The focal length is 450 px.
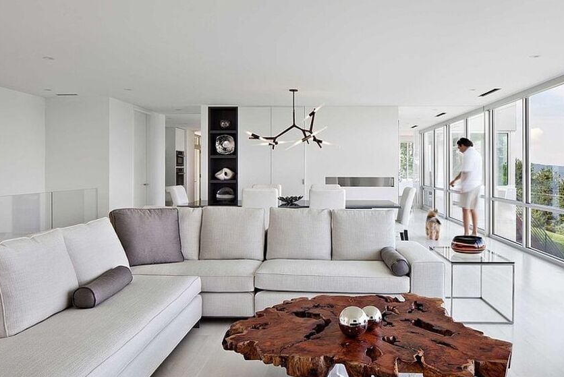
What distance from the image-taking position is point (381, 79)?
5.93m

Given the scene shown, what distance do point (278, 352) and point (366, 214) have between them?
87.9 inches

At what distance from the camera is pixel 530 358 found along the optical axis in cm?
288

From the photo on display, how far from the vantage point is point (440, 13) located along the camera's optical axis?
339 centimetres

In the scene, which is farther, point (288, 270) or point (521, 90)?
point (521, 90)

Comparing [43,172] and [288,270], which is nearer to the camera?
[288,270]

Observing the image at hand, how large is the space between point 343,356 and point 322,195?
3.70m

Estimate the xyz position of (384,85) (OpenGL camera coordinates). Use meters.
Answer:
(1.46, 1.46, -6.42)

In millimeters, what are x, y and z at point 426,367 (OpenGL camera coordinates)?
(581, -723, -1804)

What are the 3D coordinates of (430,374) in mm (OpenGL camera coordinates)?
(588, -739, -1776)

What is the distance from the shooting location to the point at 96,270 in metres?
2.96

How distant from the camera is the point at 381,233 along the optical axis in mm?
3942

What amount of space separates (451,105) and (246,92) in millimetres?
3877

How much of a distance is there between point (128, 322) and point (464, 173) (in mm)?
6327

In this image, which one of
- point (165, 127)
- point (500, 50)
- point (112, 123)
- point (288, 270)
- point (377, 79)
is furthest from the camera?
point (165, 127)

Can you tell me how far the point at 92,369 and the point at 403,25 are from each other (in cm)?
326

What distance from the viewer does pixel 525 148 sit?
22.0ft

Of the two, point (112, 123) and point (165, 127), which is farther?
point (165, 127)

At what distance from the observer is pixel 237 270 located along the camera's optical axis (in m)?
3.59

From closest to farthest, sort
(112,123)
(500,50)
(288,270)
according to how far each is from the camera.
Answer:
(288,270)
(500,50)
(112,123)

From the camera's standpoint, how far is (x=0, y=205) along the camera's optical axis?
473 centimetres

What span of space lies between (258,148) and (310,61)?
3848 millimetres

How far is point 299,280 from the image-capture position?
350 centimetres
